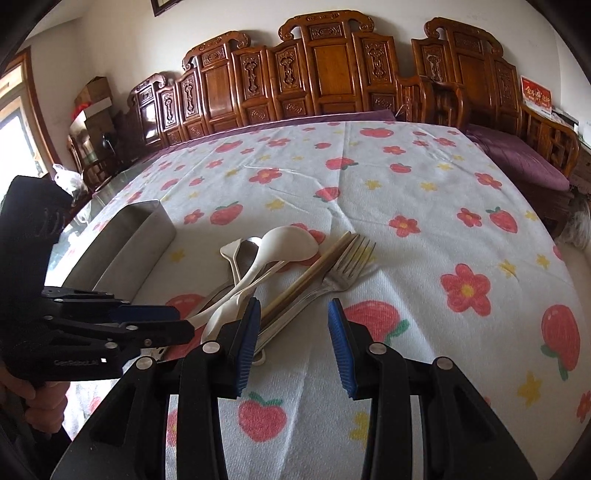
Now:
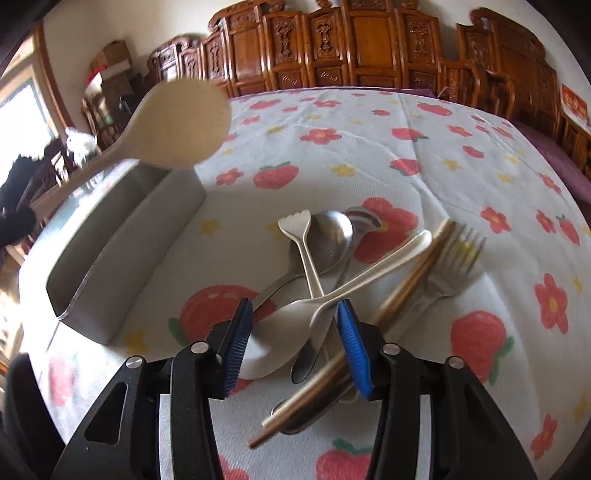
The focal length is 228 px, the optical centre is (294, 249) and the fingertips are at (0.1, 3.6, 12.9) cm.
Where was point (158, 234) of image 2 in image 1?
[141, 262]
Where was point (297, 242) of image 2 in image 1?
[230, 261]
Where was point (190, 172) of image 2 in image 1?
[165, 214]
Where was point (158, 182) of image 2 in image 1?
[141, 222]
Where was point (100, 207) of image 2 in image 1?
[94, 243]
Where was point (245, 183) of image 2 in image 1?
[204, 222]
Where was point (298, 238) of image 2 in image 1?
[230, 258]
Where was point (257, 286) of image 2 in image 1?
[204, 292]
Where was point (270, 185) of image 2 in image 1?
[221, 222]
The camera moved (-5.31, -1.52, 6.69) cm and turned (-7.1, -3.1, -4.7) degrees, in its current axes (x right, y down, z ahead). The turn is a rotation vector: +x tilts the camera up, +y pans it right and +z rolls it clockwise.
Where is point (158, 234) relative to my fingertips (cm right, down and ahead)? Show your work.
Match in image 1: (141, 262)
Lens distortion: too large to triangulate
Depth by eye ≈ 18.1 cm
Right of the camera ≈ -12.3 cm
Down from the camera ≈ -1.4 cm
Offset = (right, down, depth) - fingertips = (-12.3, -1.4, 18.1) - (0.1, 3.6, 12.9) = (-12.4, -5.0, 5.2) cm
Between the fingers? no
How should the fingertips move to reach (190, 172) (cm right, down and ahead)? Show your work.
Match in image 1: (165, 214)
Lens distortion: too large to triangulate
Depth by eye ≈ 20.3 cm
Right of the camera ≈ -10.4 cm
Down from the camera ≈ -7.7 cm
Offset = (right, down, depth) - fingertips = (-10.4, -7.7, 20.3) - (0.1, 3.6, 12.9) = (-10.5, -11.3, 7.4) cm
Between the fingers? no
